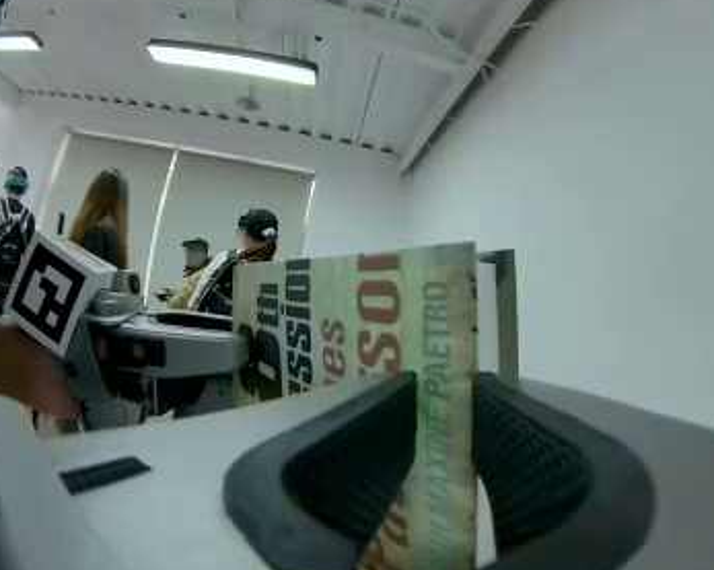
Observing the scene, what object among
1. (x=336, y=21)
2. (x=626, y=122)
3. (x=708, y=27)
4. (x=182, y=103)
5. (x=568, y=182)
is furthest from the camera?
(x=182, y=103)

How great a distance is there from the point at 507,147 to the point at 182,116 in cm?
364.2

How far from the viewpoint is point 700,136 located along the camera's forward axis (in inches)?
14.71

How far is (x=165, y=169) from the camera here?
11.305 ft

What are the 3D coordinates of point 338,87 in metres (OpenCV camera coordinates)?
(-0.231, -1.608, 2.319)

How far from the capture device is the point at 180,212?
350.2 centimetres

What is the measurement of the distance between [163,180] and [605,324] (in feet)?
13.97

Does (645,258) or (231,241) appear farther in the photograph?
(231,241)

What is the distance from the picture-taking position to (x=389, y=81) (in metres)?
2.11

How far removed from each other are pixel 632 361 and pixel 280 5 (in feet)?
7.66

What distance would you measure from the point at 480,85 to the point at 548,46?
788 millimetres

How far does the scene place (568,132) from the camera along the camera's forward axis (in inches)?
33.89

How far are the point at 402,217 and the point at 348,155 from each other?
3.121ft

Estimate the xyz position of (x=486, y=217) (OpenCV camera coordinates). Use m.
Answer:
(0.664, -0.346, 1.491)

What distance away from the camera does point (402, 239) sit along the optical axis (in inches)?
136.12

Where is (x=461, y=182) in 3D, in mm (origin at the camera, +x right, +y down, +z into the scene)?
(666, -668, 1870)

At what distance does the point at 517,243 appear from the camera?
1.18 m

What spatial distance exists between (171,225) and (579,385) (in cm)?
400.8

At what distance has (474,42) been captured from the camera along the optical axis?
56.94 inches

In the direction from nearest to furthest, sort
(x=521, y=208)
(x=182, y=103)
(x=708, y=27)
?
(x=708, y=27), (x=521, y=208), (x=182, y=103)

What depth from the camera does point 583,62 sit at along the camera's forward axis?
75.4 centimetres

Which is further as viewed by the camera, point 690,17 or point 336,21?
point 336,21

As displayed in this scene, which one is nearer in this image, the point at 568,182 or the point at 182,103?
the point at 568,182
